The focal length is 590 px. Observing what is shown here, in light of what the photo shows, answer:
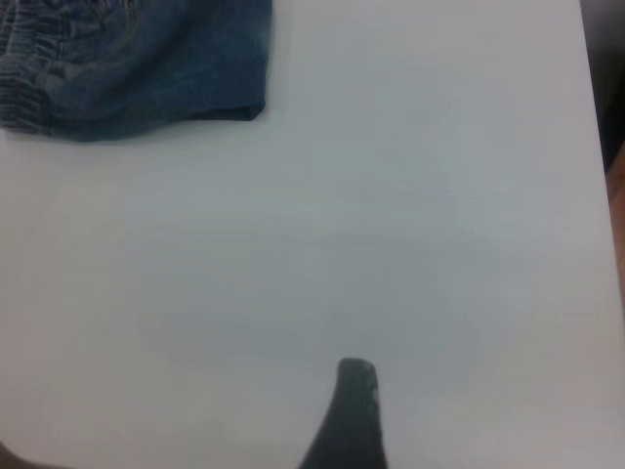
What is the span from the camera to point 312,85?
0.569 m

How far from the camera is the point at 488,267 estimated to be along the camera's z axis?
0.470 m

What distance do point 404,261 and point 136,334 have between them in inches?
8.38

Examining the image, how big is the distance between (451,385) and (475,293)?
0.249 feet

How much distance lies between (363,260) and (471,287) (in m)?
0.085

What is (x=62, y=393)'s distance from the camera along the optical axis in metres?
0.421

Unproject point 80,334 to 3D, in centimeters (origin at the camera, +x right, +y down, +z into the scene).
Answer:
(-16.7, 7.0, 44.2)

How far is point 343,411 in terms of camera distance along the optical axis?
0.104m

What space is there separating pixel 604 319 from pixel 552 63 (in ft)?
0.880

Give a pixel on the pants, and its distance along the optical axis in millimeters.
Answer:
(147, 68), 524 millimeters

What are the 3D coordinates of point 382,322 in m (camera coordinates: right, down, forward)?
(0.056, 0.063, 0.446)

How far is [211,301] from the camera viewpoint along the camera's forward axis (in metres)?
0.454

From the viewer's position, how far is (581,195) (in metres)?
0.504

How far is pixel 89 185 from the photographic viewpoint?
0.510m

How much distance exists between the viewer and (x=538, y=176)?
0.514 meters
